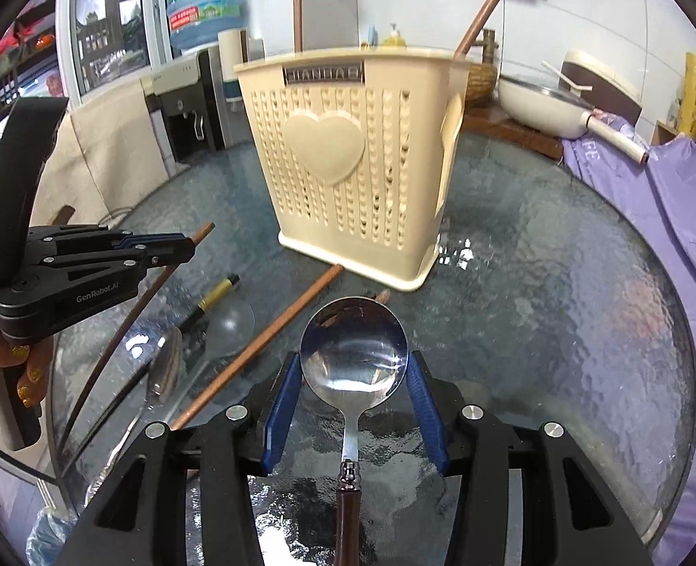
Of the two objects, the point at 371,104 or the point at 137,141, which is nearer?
the point at 371,104

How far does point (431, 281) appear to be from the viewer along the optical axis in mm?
212

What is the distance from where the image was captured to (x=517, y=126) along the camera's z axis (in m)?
0.552

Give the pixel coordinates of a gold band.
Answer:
(213,296)

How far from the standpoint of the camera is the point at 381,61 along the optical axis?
101 millimetres

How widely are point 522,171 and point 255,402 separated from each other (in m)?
0.460

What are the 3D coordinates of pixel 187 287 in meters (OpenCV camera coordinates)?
(-0.140, 0.004, 0.223)

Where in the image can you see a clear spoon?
[232, 325]

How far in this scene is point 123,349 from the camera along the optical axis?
17.9 cm

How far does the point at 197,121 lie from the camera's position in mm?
737

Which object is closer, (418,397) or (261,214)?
(418,397)

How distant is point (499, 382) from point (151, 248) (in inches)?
9.11

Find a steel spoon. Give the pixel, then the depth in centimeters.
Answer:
(353, 350), 11.8 centimeters

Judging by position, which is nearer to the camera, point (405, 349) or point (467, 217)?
point (405, 349)

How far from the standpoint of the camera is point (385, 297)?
7.83 inches

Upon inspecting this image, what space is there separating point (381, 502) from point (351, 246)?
0.549 ft

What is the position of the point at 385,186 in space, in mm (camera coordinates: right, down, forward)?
(21, -54, 154)

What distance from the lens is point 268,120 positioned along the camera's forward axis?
16.0 centimetres

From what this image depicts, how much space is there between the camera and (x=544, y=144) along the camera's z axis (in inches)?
20.18

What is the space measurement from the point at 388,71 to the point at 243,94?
4.19 inches
